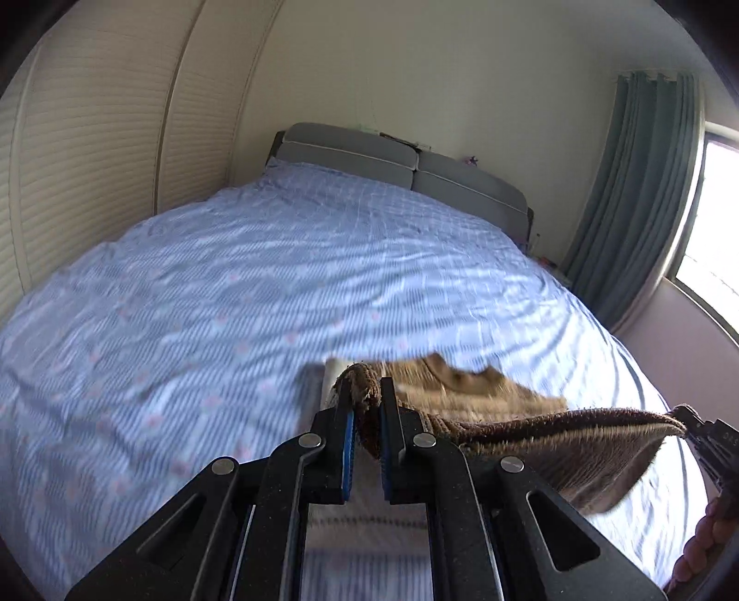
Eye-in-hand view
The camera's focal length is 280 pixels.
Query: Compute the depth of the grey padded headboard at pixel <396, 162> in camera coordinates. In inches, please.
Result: It's about 64.6 in away.
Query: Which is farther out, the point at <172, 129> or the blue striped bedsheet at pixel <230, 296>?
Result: My answer is the point at <172, 129>.
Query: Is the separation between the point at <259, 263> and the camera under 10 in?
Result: no
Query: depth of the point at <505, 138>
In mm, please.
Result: It's roughly 1694 mm from the lens.
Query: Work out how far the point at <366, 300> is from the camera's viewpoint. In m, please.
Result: About 0.498 m.
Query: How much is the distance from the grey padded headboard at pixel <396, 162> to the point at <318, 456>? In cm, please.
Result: The distance is about 188.5 cm.
